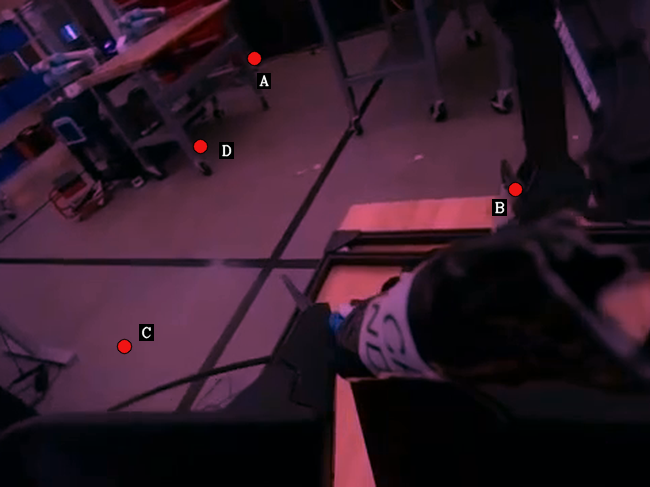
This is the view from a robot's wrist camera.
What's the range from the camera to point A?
495 cm
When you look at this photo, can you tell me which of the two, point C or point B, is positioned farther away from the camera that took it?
point C
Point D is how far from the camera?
391 cm
